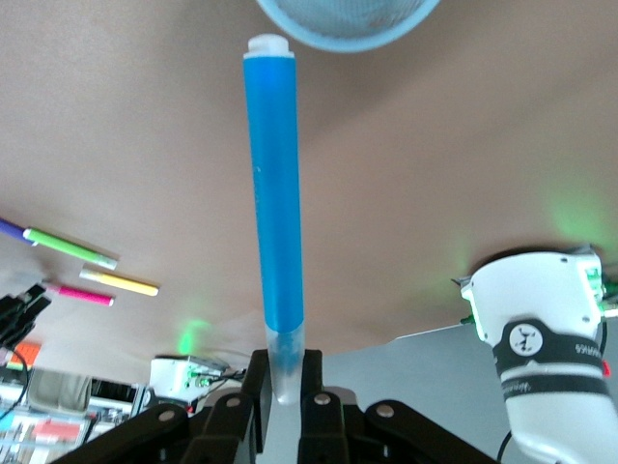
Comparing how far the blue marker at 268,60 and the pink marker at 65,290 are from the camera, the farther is the pink marker.
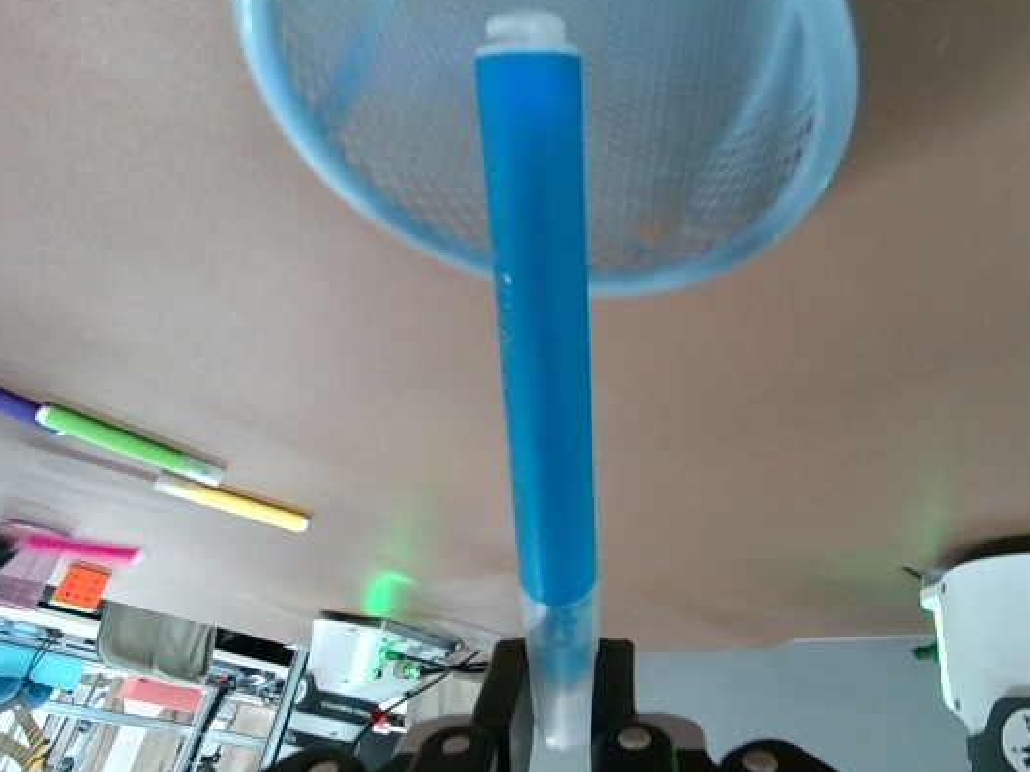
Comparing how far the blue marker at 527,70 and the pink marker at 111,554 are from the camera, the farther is the pink marker.
